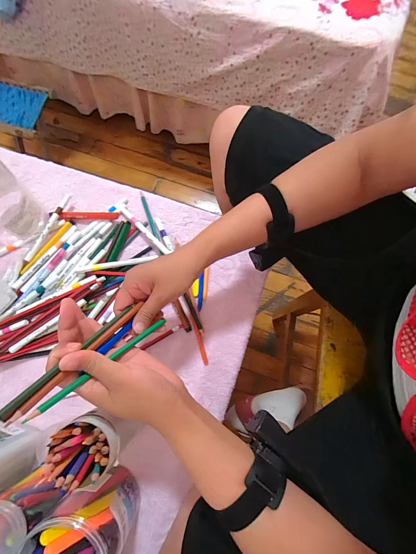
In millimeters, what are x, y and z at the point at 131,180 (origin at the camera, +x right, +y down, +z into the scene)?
(-308, -380, 1076)

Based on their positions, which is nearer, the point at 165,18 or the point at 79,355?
the point at 79,355

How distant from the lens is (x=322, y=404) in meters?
0.434

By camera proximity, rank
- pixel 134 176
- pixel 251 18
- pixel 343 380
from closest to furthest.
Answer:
pixel 343 380, pixel 251 18, pixel 134 176

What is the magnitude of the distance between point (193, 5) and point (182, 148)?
45.1 cm

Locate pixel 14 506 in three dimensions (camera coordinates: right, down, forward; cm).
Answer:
(-21.6, 25.5, 26.1)

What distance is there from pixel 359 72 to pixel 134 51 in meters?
0.594

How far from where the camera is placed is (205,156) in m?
1.093

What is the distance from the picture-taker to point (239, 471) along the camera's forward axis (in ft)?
0.763

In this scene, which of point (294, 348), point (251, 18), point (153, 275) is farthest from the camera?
point (294, 348)

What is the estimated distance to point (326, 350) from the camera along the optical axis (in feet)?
1.523

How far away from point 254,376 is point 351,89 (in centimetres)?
84.5

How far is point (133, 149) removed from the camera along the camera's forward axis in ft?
3.665

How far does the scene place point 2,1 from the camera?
767 mm

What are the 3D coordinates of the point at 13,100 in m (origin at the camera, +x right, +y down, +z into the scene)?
(-0.639, -0.572, 0.893)

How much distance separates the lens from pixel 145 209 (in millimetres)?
495

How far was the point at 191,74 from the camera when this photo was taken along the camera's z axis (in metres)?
0.783

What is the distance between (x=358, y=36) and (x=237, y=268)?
632 millimetres

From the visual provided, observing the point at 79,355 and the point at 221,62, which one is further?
the point at 221,62

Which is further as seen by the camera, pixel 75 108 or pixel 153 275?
pixel 75 108

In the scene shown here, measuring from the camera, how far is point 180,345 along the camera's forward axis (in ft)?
1.377

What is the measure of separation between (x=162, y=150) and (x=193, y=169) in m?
0.161

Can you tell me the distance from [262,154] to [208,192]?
0.616 m
